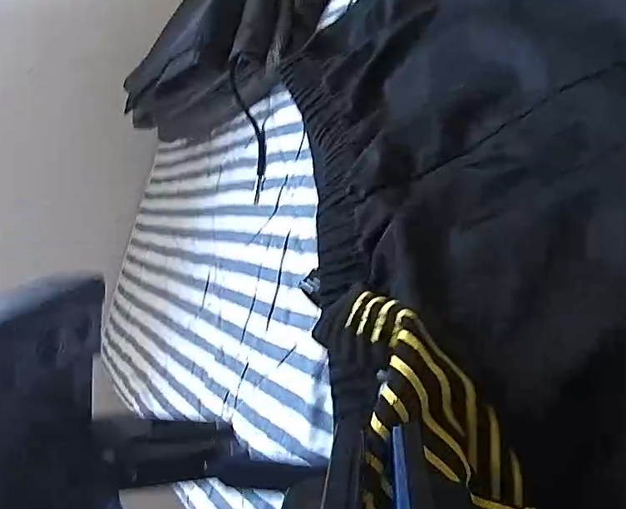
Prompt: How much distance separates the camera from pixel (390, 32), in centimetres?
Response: 29.1

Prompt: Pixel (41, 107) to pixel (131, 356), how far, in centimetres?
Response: 39.0

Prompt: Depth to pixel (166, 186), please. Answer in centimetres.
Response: 63.4

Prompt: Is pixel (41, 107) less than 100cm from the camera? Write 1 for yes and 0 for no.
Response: 1

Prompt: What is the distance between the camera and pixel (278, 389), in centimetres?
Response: 28.4

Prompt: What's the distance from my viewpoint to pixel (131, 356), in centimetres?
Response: 56.2

